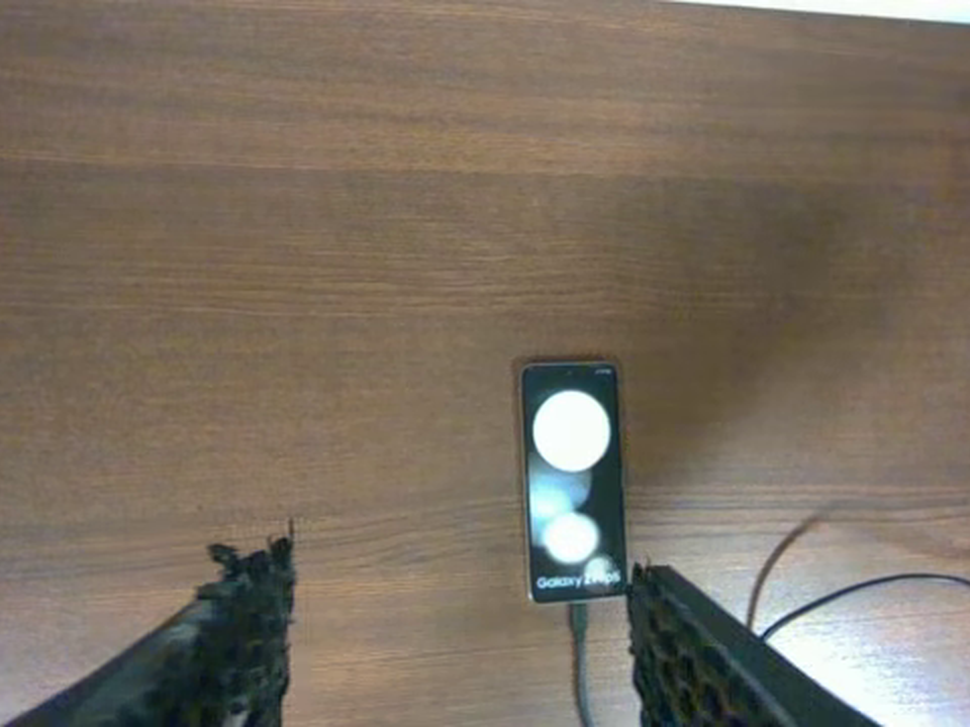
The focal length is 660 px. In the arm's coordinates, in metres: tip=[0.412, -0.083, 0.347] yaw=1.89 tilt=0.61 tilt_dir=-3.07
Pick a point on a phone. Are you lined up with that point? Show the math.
Phone: pixel (574, 477)
Where the gripper would land, going straight down: (381, 484)
Error right in the image: about 0.133 m
Error up in the image: about 0.004 m
Image right, in the arm's axes = (cos(yaw), sin(yaw)) = (cos(1.89), sin(1.89)) = (-0.314, 0.949)
Image up, in the arm's axes = (-sin(yaw), cos(yaw)) = (-0.949, -0.314)
Move = error right * image right + error up * image up = 0.133 * (-0.314, 0.949) + 0.004 * (-0.949, -0.314) = (-0.046, 0.125) m
Target = tip + move = (0.412, -0.083) + (-0.046, 0.125) = (0.366, 0.042) m
Distance to move = sqrt((-0.046)^2 + 0.125^2) = 0.133 m
Lined up (within 0.02 m)? 0.133 >= 0.02, so no
